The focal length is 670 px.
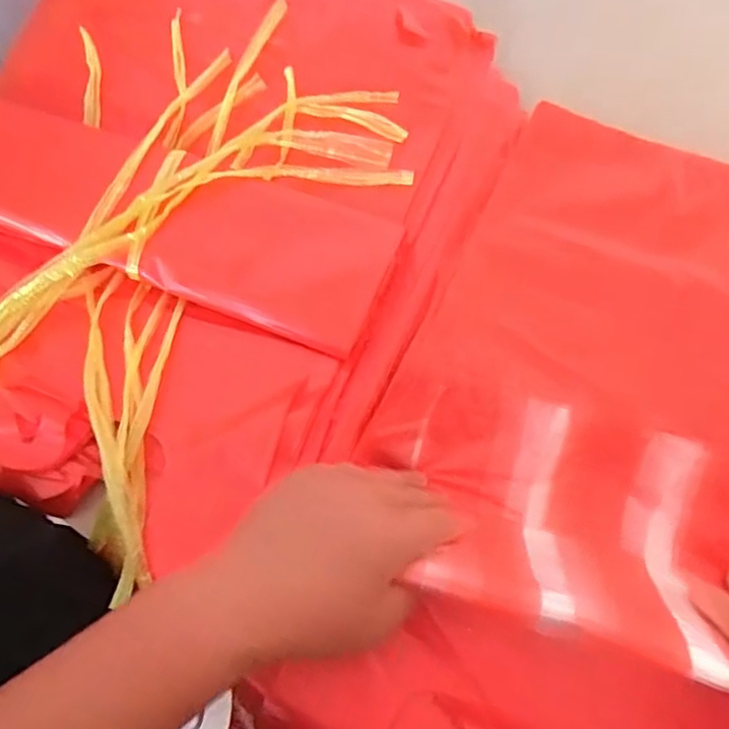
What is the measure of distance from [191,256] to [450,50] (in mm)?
270

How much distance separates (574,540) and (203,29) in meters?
0.481

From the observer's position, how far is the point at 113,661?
1.001 ft

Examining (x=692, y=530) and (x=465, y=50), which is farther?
(x=465, y=50)

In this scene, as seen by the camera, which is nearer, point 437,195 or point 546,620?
point 546,620

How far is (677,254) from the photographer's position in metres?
0.494

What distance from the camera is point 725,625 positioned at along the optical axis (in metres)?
0.388

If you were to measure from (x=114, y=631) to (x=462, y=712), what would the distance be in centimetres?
20.6

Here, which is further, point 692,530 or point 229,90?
point 229,90

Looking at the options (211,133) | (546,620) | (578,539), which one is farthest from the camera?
(211,133)

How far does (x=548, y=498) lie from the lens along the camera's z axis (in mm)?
439

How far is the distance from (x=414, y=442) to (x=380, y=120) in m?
0.263

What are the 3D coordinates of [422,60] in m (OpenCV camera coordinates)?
(0.045, -0.242, 0.546)

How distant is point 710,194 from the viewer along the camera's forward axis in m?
0.503

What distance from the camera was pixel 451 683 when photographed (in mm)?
396

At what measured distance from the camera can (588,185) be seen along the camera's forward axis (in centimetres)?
51.1

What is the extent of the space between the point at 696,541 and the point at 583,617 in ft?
0.384

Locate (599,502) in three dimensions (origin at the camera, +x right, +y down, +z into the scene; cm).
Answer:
(14.2, 8.5, 43.4)

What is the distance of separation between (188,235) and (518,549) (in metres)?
0.302

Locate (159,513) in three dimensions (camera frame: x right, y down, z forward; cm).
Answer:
(-13.4, 9.7, 42.7)

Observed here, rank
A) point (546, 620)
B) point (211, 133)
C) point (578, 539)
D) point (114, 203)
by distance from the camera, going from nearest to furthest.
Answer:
point (546, 620), point (578, 539), point (114, 203), point (211, 133)

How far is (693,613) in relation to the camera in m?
0.393

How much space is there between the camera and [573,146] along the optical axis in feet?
1.704
